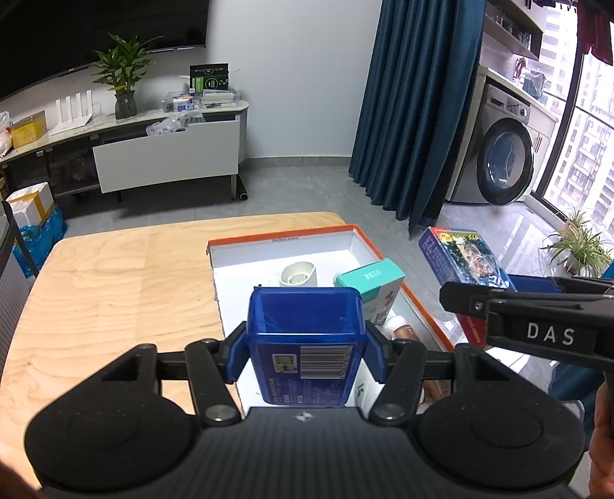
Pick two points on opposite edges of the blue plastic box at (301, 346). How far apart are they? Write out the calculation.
Physical span ~ 5.3 cm
Endpoints: (248, 346), (364, 347)
Span in the image = sqrt((364 - 248)**2 + (347 - 346)**2) = 116 px
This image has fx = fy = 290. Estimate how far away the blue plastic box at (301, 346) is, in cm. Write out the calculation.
Depth = focal length * physical span / span in the image = 290 * 5.3 / 116 = 13.2 cm
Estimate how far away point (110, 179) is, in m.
0.924
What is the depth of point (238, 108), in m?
1.088
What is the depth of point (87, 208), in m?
1.153
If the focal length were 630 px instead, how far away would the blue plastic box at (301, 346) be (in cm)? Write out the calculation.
Depth = focal length * physical span / span in the image = 630 * 5.3 / 116 = 28.8 cm
